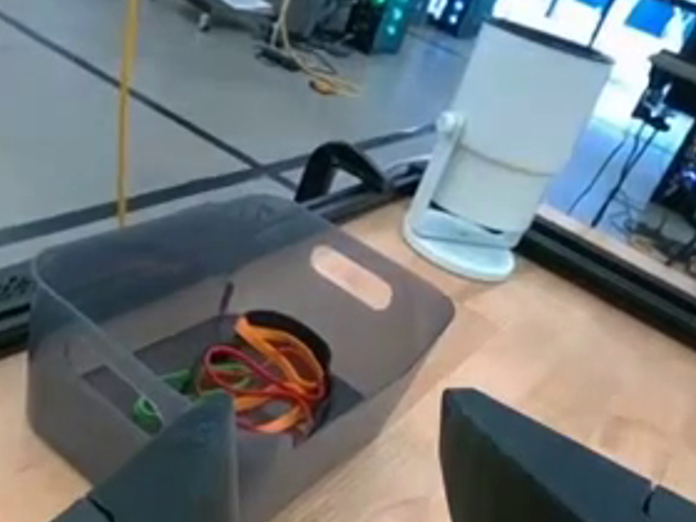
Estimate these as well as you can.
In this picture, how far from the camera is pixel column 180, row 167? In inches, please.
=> Its depth is about 109.8 inches.
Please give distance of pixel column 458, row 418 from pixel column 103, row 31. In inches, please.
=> It comes to 159.3 inches.
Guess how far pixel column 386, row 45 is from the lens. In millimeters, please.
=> Close to 5334 millimeters.
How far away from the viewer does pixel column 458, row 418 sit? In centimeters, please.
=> 9.9 centimeters, roughly.
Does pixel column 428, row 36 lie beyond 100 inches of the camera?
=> yes
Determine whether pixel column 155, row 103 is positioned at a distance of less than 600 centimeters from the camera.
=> yes
